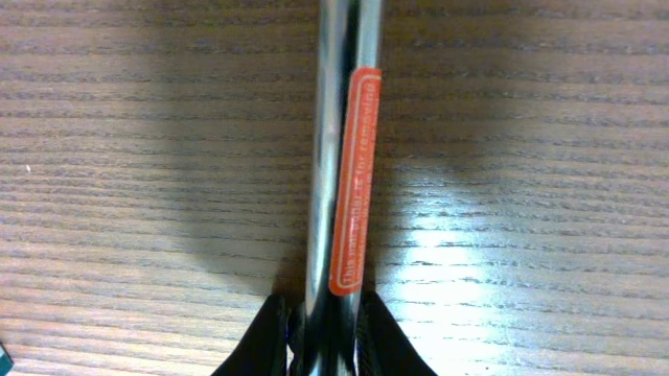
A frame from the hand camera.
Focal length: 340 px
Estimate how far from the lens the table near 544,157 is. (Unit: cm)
About 7.6 cm from the camera.
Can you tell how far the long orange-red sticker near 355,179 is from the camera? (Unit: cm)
Around 7.2 cm.
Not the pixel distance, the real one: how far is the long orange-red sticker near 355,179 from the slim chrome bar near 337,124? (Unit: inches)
Roughly 0.5 in.
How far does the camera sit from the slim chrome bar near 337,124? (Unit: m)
Roughly 0.070 m from the viewpoint.
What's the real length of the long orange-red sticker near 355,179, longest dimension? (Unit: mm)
I'd put the long orange-red sticker near 355,179 at 50 mm.
